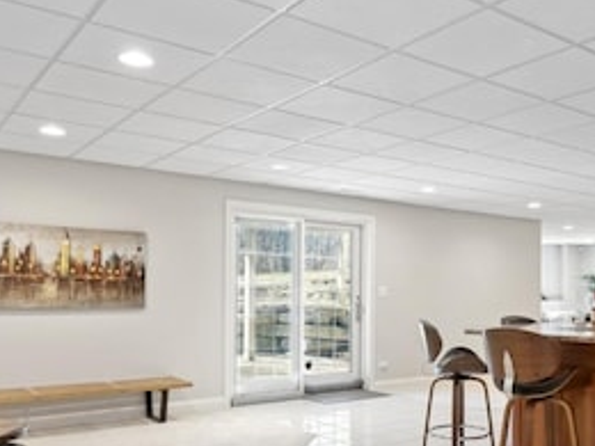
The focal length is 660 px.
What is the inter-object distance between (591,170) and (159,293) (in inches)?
174

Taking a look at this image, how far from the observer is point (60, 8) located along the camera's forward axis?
3220 mm

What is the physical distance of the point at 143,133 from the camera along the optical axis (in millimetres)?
5401

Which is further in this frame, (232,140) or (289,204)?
(289,204)

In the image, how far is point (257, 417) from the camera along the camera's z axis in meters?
6.32

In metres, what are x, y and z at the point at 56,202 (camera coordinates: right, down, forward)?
(-2.09, -0.15, 6.34)

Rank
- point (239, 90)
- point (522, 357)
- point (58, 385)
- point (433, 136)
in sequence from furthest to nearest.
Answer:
point (58, 385) > point (433, 136) > point (239, 90) > point (522, 357)

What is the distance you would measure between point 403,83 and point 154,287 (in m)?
3.72

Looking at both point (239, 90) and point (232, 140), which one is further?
point (232, 140)

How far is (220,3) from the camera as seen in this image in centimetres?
309

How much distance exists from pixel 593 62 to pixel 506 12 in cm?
83

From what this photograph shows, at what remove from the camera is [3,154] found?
20.2 feet

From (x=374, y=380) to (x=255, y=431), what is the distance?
276 centimetres

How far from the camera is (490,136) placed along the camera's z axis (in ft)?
16.6

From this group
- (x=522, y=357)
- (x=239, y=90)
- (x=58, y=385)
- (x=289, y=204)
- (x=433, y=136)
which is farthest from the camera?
(x=289, y=204)

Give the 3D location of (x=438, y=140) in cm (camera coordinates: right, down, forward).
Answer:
(114, -64, 524)

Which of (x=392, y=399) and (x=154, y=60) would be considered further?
(x=392, y=399)

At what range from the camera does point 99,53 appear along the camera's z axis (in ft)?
12.3

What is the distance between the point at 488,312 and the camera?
9.42m

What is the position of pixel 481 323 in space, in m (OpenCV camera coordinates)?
(2.74, 1.49, 9.39)

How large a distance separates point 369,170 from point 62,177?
2.78 meters

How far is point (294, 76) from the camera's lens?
13.0 ft

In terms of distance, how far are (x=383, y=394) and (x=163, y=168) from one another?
3469mm
